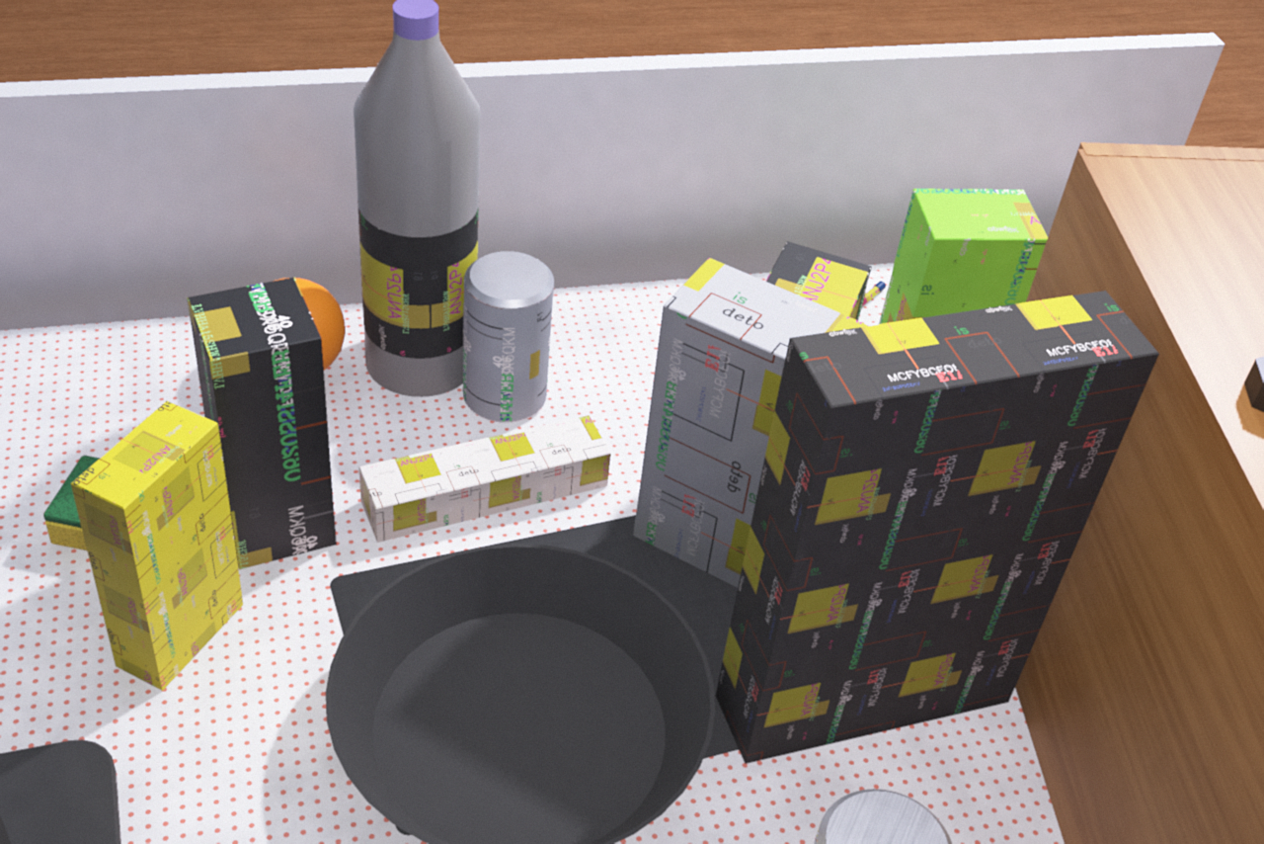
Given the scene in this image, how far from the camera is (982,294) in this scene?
3.784 ft

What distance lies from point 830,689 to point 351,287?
60.1 cm

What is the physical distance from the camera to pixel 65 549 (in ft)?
3.388

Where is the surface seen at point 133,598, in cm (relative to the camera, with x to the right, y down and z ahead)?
(-29.9, 10.6, 89.7)

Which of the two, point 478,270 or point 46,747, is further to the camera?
point 478,270

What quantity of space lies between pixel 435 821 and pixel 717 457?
0.294 meters

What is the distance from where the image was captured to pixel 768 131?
50.89 inches

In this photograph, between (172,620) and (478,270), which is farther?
(478,270)

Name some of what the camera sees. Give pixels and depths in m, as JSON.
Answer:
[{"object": "pan", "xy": [519, 700], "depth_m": 0.969}]

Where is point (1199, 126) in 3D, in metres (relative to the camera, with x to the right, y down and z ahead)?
(1.055, -0.550, 2.782)

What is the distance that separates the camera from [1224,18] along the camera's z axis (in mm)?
3111

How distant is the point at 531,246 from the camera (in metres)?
1.320

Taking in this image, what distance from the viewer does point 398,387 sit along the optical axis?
3.841 feet

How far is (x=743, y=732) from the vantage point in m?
0.946

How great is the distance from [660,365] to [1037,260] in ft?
1.129

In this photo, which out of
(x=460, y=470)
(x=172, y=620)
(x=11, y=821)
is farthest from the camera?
(x=460, y=470)

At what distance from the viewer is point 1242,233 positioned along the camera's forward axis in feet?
2.858

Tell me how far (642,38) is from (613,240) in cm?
160.9
